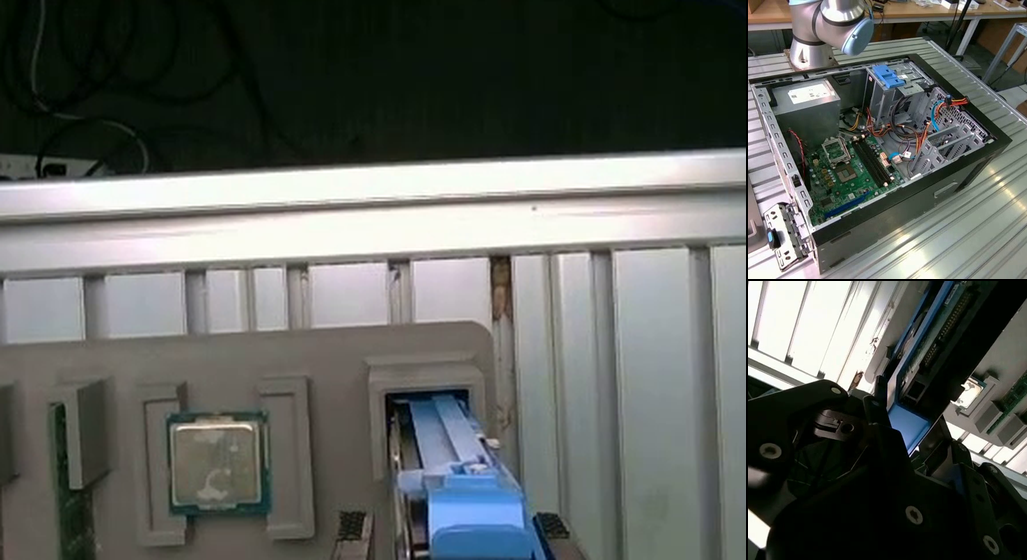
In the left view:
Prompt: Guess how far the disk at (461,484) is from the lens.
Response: 13.5 cm.

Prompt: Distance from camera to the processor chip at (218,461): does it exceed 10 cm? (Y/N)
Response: Y.

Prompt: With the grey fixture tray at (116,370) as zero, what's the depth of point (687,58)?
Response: 80.2 cm.

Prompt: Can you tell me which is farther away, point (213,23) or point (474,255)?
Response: Point (213,23).

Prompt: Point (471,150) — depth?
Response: 108.9 cm.

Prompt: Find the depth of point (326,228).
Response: 27.6 cm.

